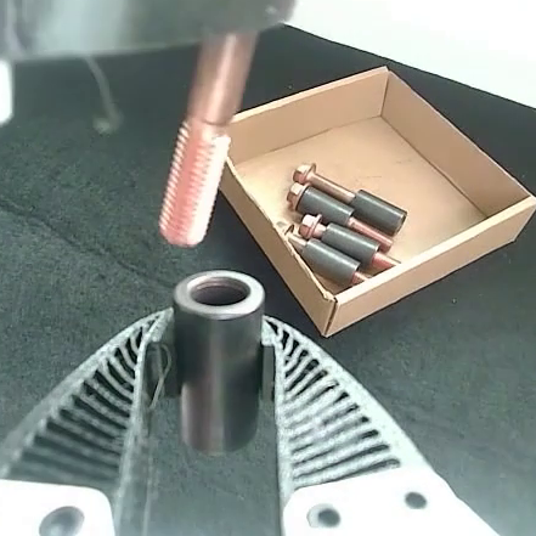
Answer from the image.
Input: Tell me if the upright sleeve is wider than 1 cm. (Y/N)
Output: Y
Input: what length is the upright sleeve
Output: around 4.4 cm
